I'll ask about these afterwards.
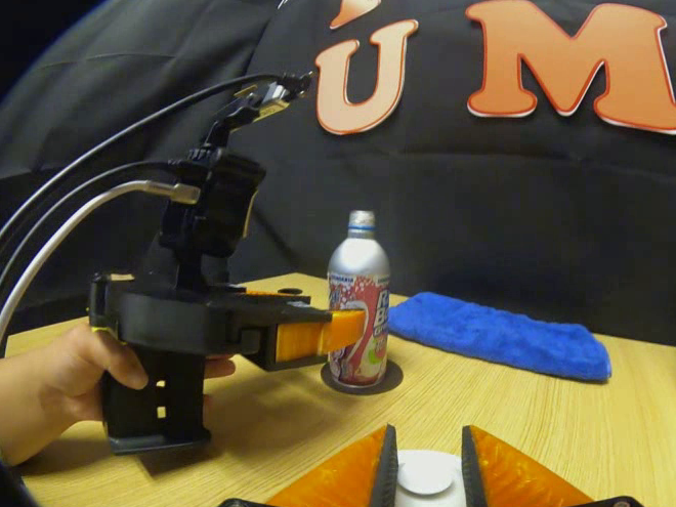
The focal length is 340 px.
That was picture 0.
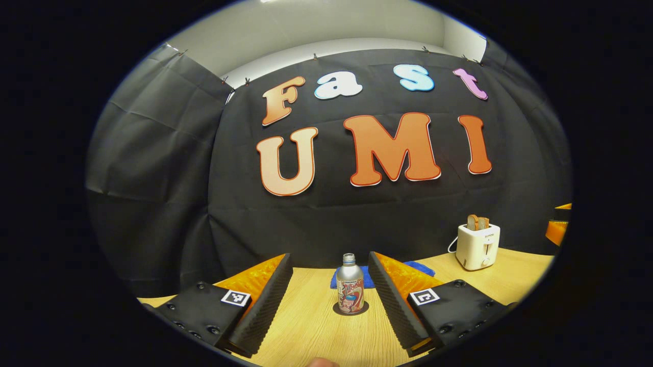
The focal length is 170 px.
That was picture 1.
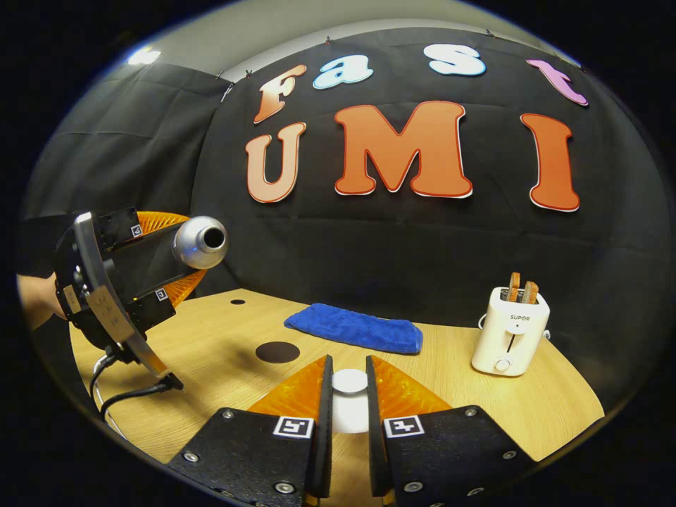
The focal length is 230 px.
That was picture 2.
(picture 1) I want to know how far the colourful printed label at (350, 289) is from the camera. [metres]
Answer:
~0.295 metres
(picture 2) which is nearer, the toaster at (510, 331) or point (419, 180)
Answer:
The toaster at (510, 331)
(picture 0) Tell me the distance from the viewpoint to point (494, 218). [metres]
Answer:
~0.529 metres
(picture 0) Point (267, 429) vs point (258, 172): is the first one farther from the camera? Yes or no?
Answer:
Yes
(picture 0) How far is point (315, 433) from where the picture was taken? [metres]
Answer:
~0.260 metres
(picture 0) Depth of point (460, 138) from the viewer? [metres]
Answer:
~0.548 metres
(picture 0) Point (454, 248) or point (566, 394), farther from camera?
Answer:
Point (454, 248)
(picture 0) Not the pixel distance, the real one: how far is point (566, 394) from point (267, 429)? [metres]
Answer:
~0.342 metres
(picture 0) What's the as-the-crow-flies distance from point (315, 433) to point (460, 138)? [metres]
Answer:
~0.577 metres
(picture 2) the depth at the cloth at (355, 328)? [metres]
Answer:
~0.578 metres
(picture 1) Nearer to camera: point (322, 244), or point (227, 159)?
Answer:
Point (322, 244)
